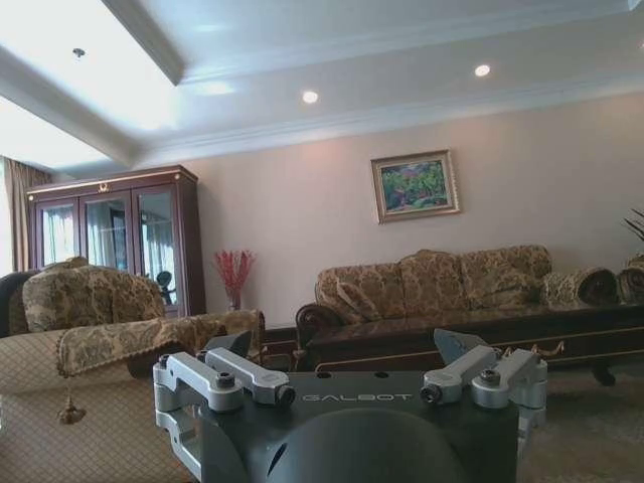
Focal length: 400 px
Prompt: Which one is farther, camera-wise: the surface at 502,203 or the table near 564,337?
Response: the surface at 502,203

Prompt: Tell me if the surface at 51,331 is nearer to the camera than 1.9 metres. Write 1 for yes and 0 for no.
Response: 1

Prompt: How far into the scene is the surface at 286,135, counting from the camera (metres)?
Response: around 3.847 metres

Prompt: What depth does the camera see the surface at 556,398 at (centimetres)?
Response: around 202.8 centimetres

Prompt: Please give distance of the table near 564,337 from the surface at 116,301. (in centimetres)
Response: around 195.1 centimetres

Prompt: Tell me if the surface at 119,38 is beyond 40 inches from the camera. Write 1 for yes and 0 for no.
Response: 1

